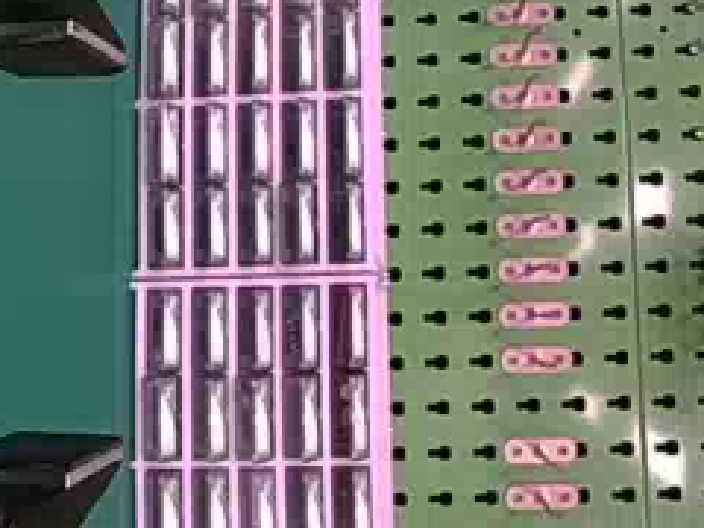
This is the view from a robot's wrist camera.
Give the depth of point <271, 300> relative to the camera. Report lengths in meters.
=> 0.576 meters
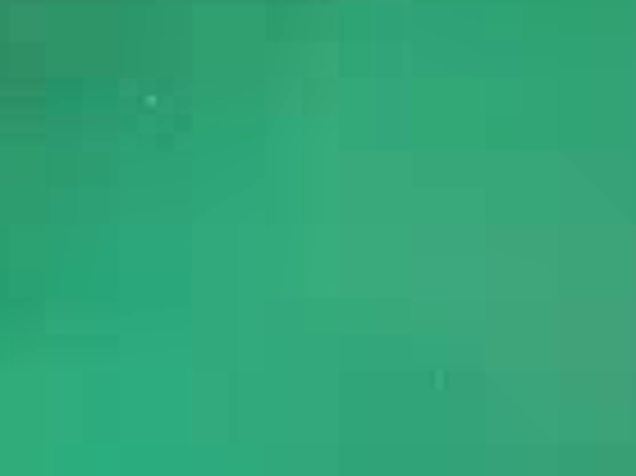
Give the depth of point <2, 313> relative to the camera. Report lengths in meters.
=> 0.242 meters
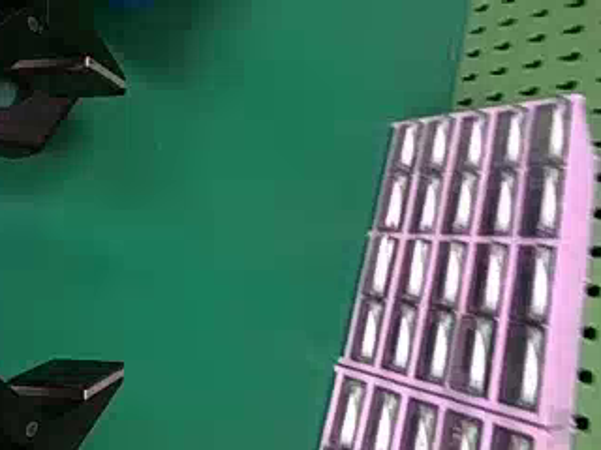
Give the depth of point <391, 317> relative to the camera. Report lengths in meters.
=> 0.459 meters
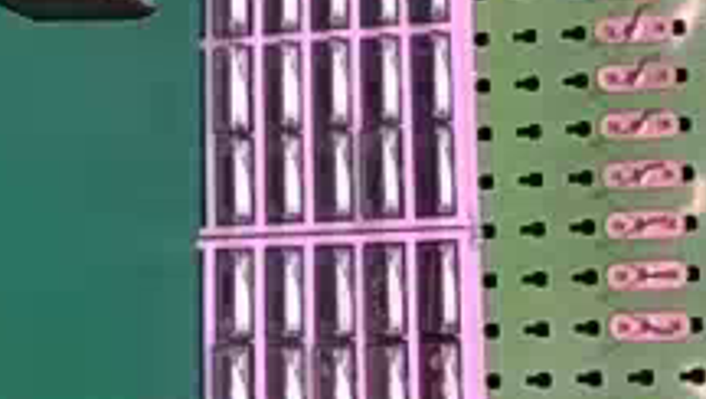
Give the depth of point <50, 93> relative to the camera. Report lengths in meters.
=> 0.461 meters
